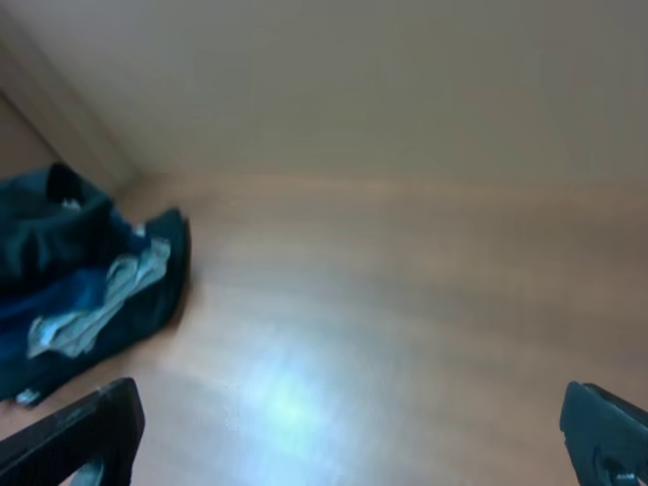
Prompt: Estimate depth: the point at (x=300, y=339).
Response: 51.9 cm

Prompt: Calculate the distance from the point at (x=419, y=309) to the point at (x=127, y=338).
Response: 39.3 cm

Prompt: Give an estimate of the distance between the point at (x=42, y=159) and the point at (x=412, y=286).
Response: 86.6 cm

